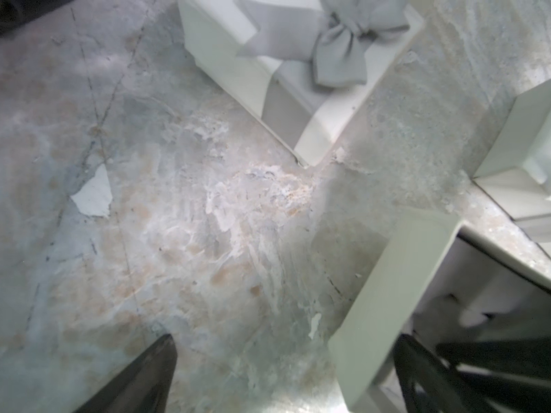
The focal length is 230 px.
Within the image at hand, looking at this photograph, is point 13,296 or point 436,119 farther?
point 436,119

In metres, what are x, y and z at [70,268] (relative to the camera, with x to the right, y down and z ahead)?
(-0.083, 0.024, 0.098)

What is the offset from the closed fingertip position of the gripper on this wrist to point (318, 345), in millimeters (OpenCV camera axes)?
(16, 10, 14)

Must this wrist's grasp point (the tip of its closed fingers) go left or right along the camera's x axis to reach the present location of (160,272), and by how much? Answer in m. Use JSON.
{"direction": "left", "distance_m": 0.054}

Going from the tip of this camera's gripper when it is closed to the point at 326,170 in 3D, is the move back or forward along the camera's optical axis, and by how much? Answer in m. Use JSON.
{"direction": "forward", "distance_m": 0.029}

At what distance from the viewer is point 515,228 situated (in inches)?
5.50

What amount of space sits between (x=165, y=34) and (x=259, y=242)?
0.11m

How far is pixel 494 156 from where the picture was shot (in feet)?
0.45

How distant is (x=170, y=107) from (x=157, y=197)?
0.04m

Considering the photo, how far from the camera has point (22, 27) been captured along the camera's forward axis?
107mm

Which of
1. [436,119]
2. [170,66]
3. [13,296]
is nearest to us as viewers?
[13,296]

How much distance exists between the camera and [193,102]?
11.6 centimetres

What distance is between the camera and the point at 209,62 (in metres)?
0.10

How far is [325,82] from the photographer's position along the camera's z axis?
81 millimetres

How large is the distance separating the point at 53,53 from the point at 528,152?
0.774 ft

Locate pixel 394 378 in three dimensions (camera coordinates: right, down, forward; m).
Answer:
(0.051, 0.068, 0.095)

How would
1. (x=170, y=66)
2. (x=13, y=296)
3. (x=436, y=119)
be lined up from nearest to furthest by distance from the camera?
(x=13, y=296) < (x=170, y=66) < (x=436, y=119)

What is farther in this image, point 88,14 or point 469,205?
point 469,205

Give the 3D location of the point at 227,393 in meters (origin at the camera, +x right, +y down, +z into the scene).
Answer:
(-0.021, 0.076, 0.100)

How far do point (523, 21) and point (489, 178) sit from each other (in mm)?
132

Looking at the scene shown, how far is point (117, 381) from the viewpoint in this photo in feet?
0.23

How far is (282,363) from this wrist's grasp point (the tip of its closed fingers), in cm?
1.9

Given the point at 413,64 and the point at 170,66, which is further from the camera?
the point at 413,64

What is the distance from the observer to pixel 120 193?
0.10 m

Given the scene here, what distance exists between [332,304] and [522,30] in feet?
0.76

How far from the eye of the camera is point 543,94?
136 mm

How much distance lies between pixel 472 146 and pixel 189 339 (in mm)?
191
